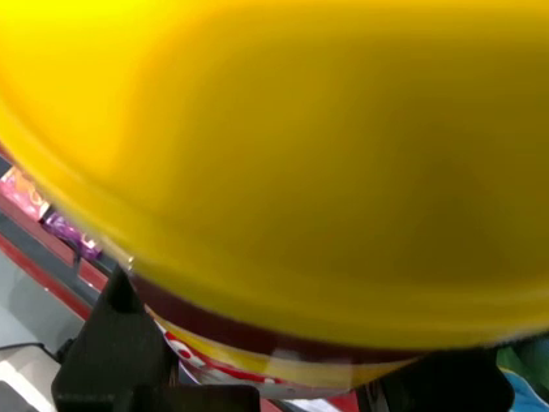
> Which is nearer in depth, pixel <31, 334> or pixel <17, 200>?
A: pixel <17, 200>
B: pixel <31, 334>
A
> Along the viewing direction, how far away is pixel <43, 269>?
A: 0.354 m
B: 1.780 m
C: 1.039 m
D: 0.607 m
C
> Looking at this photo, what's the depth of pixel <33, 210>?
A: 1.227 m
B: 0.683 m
B
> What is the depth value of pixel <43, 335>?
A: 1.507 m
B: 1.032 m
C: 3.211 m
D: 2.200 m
B
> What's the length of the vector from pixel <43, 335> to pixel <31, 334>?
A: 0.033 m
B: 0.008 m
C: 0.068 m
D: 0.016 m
A
